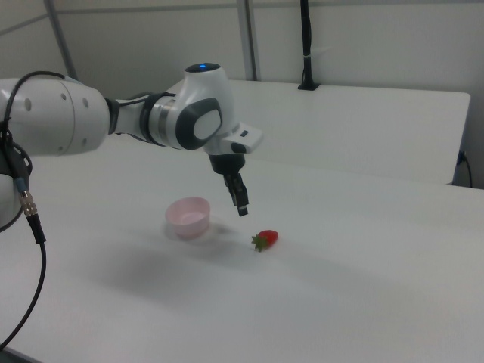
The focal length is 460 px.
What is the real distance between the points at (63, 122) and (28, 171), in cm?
8.7
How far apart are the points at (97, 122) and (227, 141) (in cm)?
31.0
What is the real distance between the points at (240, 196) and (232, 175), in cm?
4.9
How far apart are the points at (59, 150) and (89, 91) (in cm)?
9.7
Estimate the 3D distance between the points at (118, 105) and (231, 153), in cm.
25.1
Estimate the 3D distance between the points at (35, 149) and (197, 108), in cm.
30.2
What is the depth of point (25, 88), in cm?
59.8
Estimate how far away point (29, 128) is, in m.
0.594
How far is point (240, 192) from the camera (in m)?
0.972
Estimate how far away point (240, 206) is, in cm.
100.7
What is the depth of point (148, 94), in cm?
90.3
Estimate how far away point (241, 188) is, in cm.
97.3
